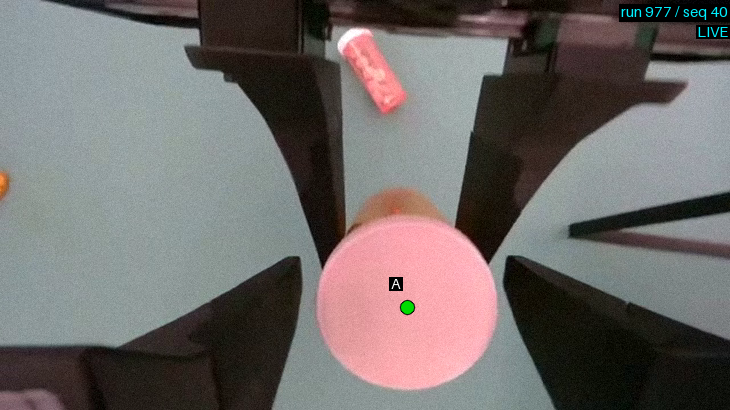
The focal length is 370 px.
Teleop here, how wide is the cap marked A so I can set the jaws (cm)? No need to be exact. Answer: 4 centimetres
